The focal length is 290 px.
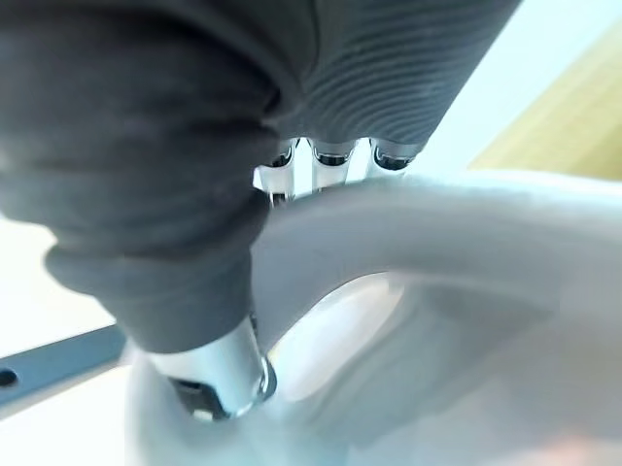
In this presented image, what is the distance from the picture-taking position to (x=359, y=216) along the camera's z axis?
0.102m

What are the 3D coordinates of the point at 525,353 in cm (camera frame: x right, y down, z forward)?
(9.0, 4.4, 11.7)

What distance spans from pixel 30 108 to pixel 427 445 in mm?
147

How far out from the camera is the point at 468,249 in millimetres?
108

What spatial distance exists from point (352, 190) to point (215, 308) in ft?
0.191

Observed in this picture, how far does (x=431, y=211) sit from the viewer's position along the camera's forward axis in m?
0.099

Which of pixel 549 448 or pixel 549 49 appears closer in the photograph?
pixel 549 448

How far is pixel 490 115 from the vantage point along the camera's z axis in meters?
0.206

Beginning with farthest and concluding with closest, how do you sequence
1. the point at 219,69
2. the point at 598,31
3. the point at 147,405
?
1. the point at 598,31
2. the point at 147,405
3. the point at 219,69

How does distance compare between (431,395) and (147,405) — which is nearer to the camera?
(147,405)

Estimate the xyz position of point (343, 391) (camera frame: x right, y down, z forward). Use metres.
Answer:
(0.017, 0.062, 0.123)

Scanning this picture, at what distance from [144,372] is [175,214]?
65mm

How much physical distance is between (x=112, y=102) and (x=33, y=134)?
1.1 centimetres

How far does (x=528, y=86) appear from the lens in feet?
0.652

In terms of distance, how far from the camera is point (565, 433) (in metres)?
0.106

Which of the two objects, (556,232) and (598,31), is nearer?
(556,232)

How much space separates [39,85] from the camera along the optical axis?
0.110 ft

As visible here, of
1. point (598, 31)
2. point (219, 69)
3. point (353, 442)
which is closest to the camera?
point (219, 69)

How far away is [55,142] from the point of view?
0.125 feet

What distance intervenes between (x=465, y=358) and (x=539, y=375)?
0.027 metres

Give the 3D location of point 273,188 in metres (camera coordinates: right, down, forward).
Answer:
(-0.013, -0.025, 0.130)

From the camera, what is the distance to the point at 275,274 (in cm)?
10.8

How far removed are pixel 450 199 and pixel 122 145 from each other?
93 millimetres
